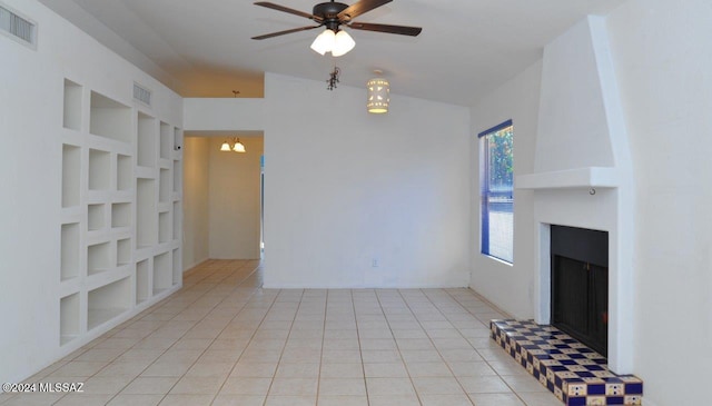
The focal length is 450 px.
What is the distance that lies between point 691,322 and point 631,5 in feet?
6.26

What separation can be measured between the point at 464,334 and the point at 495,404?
1470 millimetres

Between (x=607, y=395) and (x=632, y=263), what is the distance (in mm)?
813

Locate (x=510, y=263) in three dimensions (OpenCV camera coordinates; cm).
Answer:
(171, 67, 503)

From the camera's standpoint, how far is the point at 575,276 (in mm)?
3664

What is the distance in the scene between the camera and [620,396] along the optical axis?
2703 mm

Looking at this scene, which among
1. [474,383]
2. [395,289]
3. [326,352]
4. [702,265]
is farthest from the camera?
[395,289]

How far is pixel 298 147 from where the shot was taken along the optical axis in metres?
6.36

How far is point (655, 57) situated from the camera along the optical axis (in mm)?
2623

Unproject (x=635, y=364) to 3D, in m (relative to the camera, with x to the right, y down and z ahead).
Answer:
(1.73, 1.00, 2.80)

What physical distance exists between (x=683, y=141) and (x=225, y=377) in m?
3.16

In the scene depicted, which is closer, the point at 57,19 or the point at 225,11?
the point at 57,19

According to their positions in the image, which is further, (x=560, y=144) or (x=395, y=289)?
(x=395, y=289)

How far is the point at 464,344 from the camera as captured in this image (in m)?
3.92

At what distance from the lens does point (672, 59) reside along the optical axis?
2486 mm

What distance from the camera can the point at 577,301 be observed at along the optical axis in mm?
3604

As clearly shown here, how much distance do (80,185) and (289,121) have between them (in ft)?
10.0

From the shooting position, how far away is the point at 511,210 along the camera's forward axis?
4.99 meters

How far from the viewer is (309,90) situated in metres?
6.39

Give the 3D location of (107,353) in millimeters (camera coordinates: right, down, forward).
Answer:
(-2016, 1218, 3678)

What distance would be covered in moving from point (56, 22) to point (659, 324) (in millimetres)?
4588

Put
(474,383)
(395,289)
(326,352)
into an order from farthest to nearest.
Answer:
(395,289)
(326,352)
(474,383)

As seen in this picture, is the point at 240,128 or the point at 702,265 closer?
the point at 702,265
